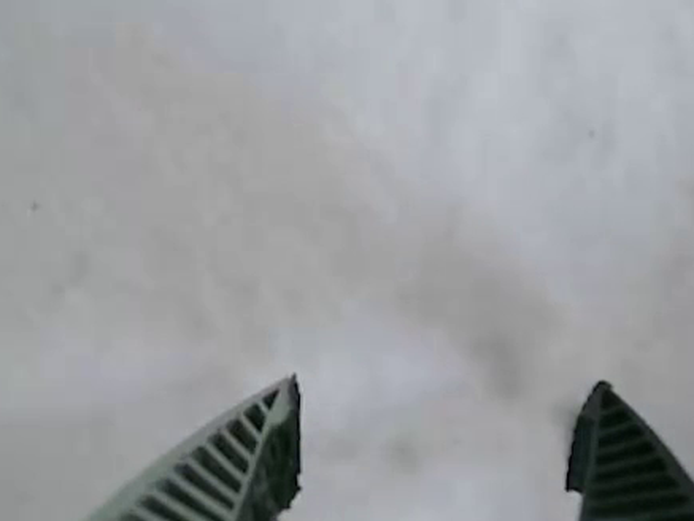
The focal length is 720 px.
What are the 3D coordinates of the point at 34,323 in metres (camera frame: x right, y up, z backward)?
(-0.059, -0.012, -0.135)

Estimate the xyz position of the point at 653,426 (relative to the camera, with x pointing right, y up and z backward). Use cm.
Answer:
(5.8, -3.1, -13.5)

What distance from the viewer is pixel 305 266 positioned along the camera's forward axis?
0.431 feet

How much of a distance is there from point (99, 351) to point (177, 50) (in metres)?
0.058

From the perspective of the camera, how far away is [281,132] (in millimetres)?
127

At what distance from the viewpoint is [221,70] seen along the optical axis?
4.93 inches

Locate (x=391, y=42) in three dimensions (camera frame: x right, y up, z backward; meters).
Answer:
(0.008, 0.037, -0.123)

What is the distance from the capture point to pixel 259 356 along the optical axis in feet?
0.443

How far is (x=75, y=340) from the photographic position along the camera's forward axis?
0.445 feet

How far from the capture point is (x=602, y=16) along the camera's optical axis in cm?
12.1

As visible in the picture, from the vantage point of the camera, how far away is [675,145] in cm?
12.5

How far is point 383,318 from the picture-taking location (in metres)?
0.133

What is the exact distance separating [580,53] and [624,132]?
0.051ft

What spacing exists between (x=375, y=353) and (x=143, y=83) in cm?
6.4

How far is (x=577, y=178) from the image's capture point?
126mm

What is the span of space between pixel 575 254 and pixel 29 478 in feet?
0.373

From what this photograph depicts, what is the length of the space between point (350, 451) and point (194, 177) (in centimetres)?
6.0

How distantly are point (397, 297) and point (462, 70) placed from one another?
0.042m
